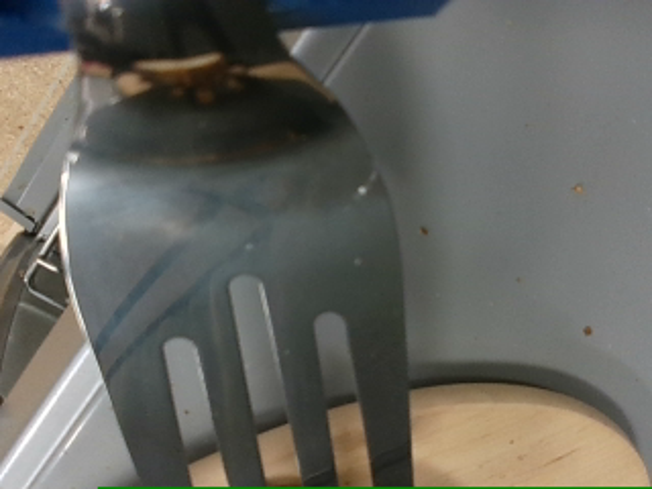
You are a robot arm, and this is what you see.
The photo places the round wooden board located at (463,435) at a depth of 15.3 centimetres.
